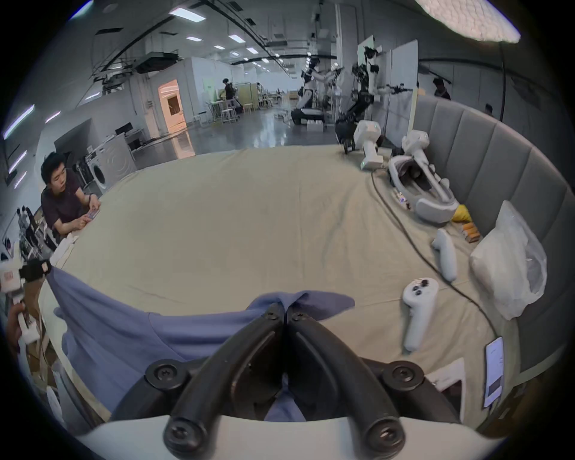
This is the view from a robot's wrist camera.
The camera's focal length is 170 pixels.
The depth of pixel (240,92) is 473 cm.
When pixel (209,110) and pixel (429,291) are compared by distance to the camera, the closer is pixel (429,291).
Checking pixel (295,127) against pixel (392,336), the one with less depth is pixel (392,336).
The camera is separated from pixel (152,263) by 31 cm.
By my estimate, pixel (245,198) is 47 cm from the camera.
